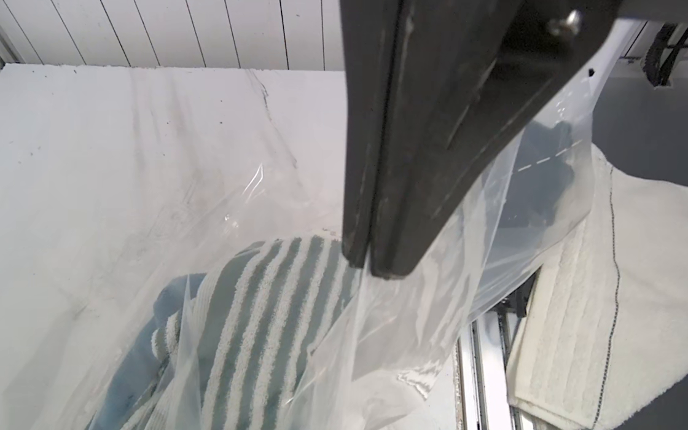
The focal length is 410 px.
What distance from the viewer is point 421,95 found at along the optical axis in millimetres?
82

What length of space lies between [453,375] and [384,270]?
323 mm

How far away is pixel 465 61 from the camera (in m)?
0.076

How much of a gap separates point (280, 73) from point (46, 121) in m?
0.337

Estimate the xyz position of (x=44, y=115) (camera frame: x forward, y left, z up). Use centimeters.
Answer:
(56.9, 42.7, 13.2)

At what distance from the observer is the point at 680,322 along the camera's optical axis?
1.378 ft

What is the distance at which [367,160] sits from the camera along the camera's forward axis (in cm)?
9.5

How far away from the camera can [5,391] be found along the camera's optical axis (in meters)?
0.353

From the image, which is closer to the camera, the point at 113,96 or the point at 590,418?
the point at 590,418

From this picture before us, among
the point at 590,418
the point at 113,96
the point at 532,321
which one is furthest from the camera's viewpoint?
the point at 113,96

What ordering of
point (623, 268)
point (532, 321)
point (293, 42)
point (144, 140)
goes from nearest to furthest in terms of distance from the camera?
point (532, 321), point (623, 268), point (144, 140), point (293, 42)

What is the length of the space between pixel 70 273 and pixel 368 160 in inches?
18.12

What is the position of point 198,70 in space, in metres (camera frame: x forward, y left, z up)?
(0.628, 0.219, 0.200)

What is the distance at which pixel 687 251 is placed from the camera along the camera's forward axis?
466 millimetres

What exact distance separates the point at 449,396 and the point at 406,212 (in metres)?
0.330

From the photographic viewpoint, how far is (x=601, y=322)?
0.416 metres

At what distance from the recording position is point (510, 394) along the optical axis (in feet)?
1.236

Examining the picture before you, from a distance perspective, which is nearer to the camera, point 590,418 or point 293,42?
point 590,418

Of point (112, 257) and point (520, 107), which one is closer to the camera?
point (520, 107)

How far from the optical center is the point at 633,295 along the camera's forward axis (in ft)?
1.423

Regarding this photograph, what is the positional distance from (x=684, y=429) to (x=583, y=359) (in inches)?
3.53

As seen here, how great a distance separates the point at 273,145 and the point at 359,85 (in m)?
0.466

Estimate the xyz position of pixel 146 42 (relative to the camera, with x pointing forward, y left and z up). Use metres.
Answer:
(0.660, 0.314, 0.254)
